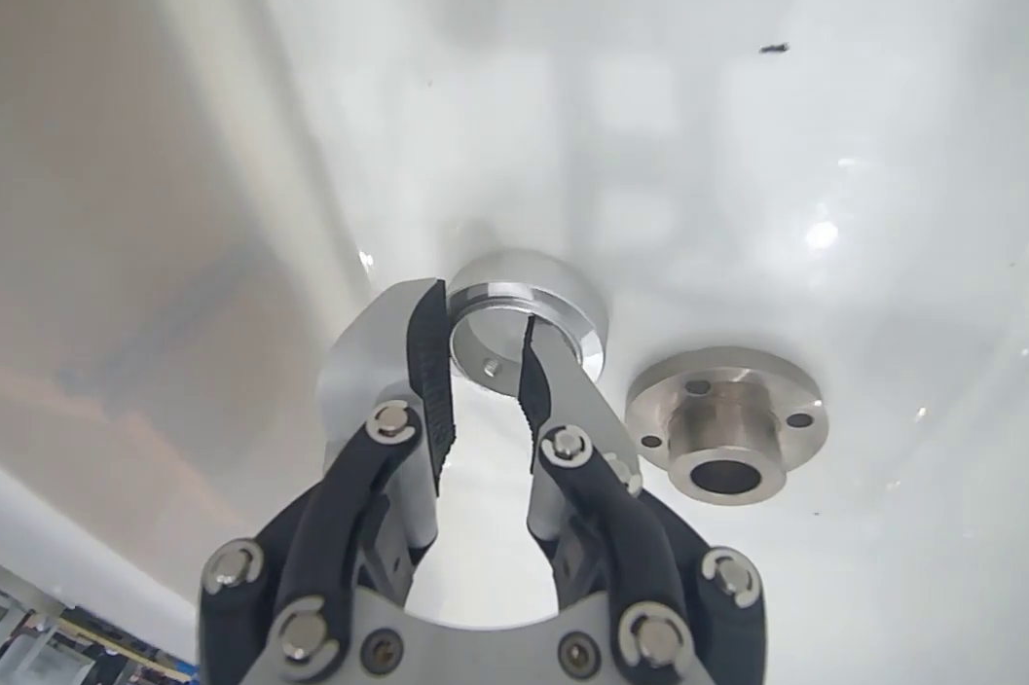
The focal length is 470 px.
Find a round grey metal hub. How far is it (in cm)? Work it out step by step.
Position in the image: (726, 419)
Opposite edges: (667, 360), (786, 473)
Size in pixels = √((786 − 667)² + (473 − 360)²) = 164 px
Physical size ≈ 4.2 cm
Depth = focal length × physical size ÷ size in pixels = 470 × 4.2 ÷ 164 = 12.0 cm
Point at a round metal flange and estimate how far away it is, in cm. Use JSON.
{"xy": [497, 291], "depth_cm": 12.3}
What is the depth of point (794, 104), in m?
0.09
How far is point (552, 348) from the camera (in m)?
0.12
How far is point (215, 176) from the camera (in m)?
0.12
